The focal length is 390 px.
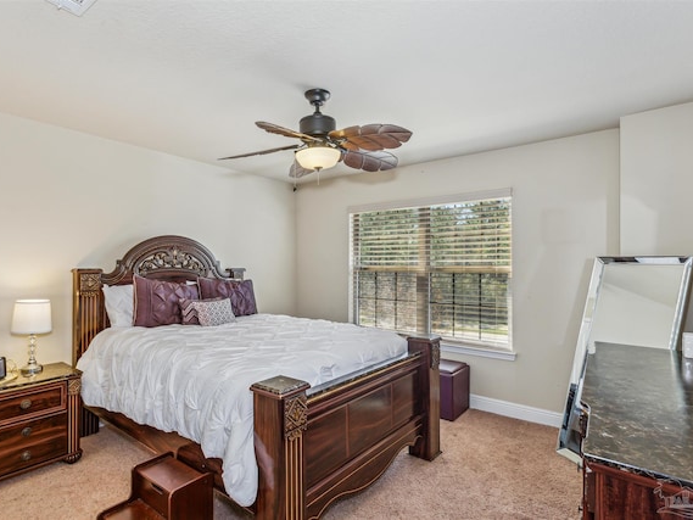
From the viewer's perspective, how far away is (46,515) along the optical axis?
87.2 inches

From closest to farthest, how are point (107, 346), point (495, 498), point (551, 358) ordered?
point (495, 498) → point (107, 346) → point (551, 358)

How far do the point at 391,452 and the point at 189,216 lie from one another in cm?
315

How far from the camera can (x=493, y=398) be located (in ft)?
12.9

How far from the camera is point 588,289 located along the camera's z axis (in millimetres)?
3306

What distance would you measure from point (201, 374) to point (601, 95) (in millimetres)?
3117

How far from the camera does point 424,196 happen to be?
4358 millimetres

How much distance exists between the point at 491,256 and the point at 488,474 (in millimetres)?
2005

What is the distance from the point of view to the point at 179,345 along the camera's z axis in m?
2.61

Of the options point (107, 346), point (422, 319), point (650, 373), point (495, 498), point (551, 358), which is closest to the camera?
point (650, 373)

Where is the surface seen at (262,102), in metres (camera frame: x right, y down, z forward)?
(-0.59, -1.11, 2.74)

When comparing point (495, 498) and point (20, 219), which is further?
point (20, 219)

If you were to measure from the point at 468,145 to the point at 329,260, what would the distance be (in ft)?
7.39

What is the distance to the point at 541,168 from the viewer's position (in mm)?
3701

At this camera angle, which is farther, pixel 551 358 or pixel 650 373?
pixel 551 358

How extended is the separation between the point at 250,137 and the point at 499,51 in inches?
85.3

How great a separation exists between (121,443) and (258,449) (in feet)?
6.83

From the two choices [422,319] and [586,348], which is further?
[422,319]

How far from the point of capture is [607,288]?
3071 mm

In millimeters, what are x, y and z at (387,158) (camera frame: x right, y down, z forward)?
(309, -762, 2966)

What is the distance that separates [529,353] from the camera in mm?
3757

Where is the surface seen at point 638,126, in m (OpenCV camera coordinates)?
(2.20, -1.01, 3.03)

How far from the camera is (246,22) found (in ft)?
6.04
